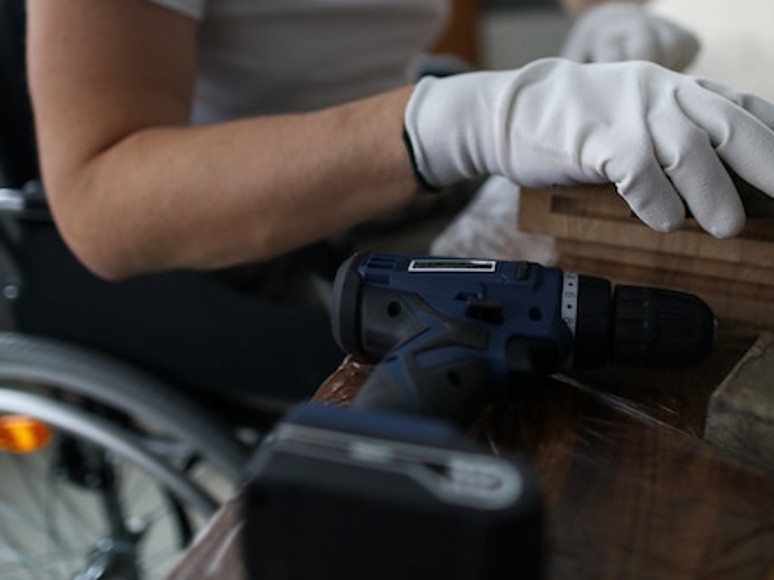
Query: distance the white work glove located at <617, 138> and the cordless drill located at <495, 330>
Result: 12.8 centimetres
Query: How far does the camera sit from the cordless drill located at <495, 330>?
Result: 48.6 centimetres
